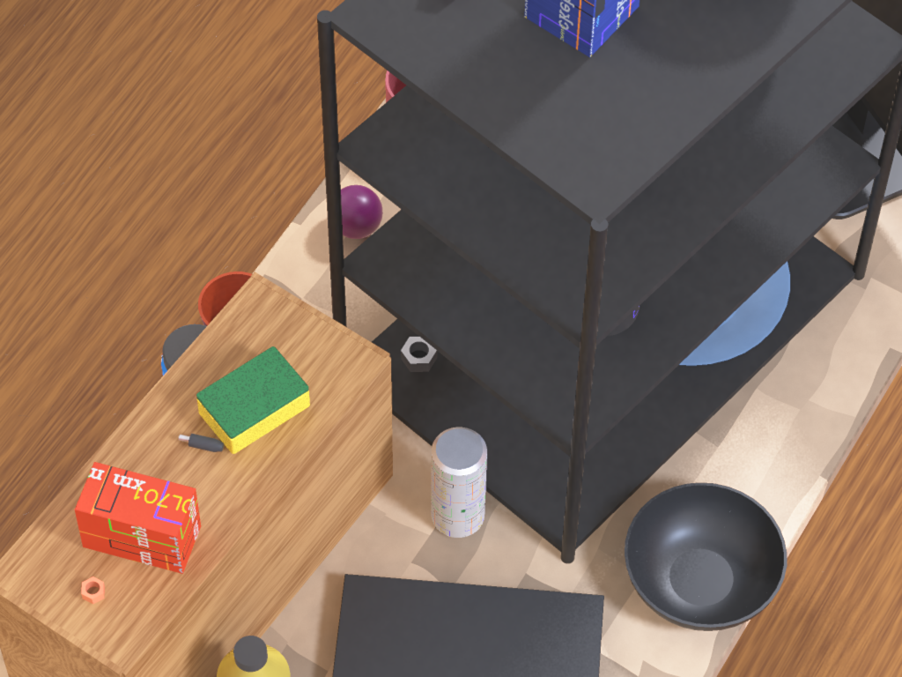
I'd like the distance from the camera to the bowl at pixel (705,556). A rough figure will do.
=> 9 feet
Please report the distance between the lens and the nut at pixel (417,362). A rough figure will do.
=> 9 feet
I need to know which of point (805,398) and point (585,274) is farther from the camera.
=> point (805,398)
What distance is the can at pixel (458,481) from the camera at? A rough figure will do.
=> 9 feet
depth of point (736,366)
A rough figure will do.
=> 9 feet
